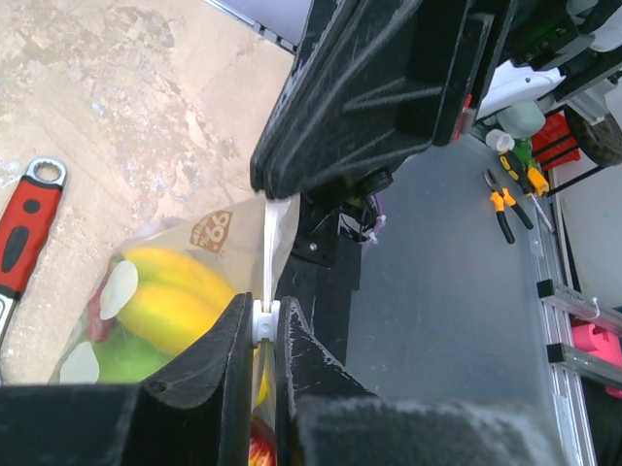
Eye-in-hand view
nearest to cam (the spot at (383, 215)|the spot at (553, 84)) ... The spot at (553, 84).
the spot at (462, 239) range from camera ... 67.7 centimeters.
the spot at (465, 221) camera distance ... 70.0 centimeters.
